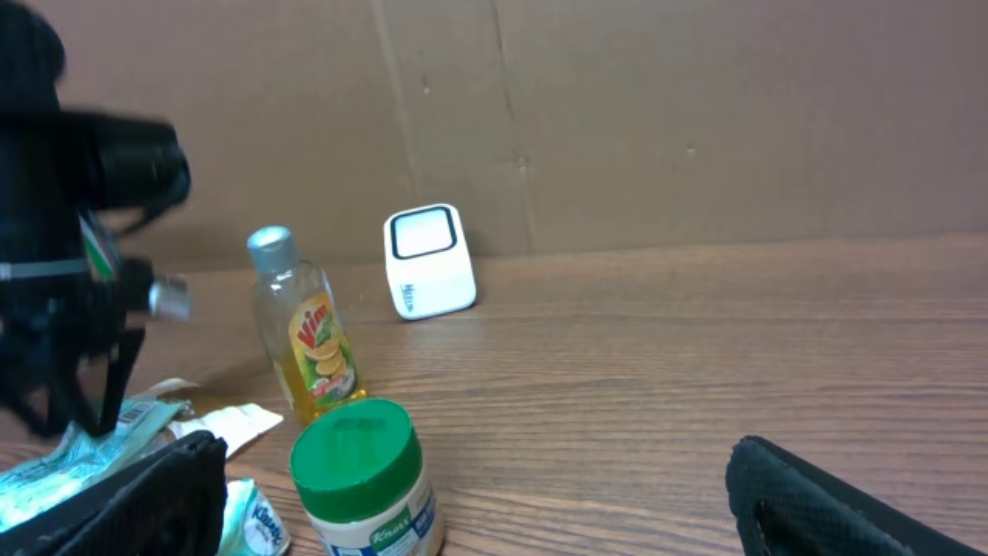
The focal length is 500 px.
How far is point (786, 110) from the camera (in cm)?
49.9
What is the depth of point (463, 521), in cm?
30.5
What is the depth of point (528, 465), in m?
0.335
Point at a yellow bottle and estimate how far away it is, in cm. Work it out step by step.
Location: (303, 337)
Edges: (262, 334), (334, 308)
Span in the image = √((334 - 262)² + (334 - 308)²) = 77 px
Physical span ≈ 5.6 cm
Depth = focal length × physical span / span in the image = 500 × 5.6 / 77 = 36.4 cm
